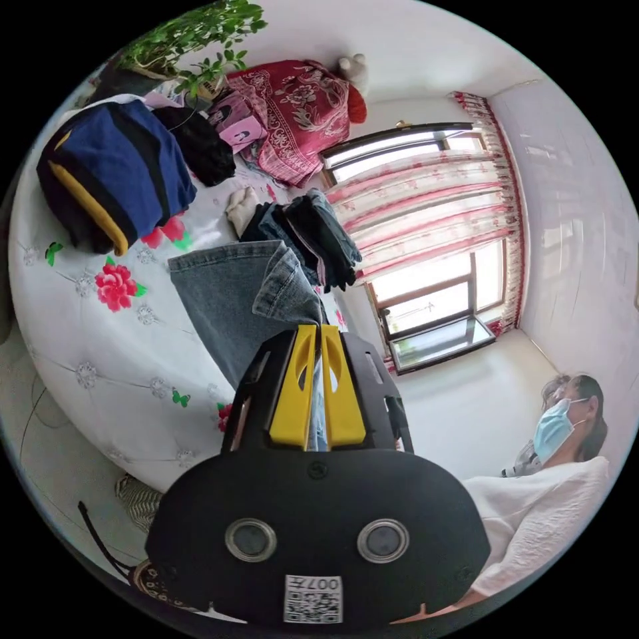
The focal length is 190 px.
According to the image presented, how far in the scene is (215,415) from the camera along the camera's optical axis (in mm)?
308

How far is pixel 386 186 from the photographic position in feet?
4.560

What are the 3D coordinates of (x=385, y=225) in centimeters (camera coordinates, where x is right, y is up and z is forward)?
(61.3, 96.7, 161.1)

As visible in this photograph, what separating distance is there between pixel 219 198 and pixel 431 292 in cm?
250.0

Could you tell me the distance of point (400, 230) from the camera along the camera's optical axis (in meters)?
1.626

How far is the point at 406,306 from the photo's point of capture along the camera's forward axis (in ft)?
7.855

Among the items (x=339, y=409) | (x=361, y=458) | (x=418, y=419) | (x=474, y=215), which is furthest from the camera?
(x=418, y=419)

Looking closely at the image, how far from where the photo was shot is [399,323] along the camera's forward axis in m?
2.542

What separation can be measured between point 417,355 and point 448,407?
86.0 centimetres

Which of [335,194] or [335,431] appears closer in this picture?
[335,431]

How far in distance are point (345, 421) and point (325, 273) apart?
0.672 m

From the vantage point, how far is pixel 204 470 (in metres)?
0.041

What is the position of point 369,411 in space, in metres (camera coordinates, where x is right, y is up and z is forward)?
(0.019, -0.035, 0.070)

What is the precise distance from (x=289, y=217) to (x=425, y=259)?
1.721 metres

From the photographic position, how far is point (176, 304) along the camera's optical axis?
0.975 ft

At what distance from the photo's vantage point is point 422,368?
212.4 centimetres

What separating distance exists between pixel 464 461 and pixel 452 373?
116.4 cm

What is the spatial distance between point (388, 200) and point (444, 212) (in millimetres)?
624

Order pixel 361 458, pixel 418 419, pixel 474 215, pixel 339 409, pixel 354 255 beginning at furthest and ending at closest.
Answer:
pixel 418 419 > pixel 474 215 > pixel 354 255 > pixel 339 409 > pixel 361 458

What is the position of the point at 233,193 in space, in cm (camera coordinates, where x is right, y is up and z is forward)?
(-35.2, 52.1, 58.4)

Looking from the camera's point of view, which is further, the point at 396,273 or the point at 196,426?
the point at 396,273

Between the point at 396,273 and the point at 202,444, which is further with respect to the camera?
the point at 396,273

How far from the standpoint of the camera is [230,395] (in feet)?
1.190
